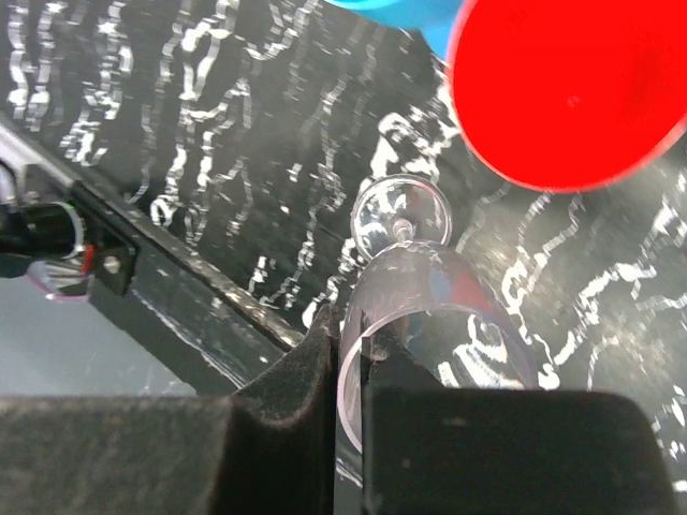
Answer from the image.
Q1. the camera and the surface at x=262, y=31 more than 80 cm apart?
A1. no

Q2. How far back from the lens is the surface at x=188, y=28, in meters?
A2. 0.434 m or so.

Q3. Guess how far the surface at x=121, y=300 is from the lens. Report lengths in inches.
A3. Approximately 21.9 in.

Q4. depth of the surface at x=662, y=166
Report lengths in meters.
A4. It's 0.273 m away.

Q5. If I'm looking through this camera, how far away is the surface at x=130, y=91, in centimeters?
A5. Somewhere near 48.4 cm.

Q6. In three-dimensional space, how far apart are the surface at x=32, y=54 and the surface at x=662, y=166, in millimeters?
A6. Best guess: 635 mm.

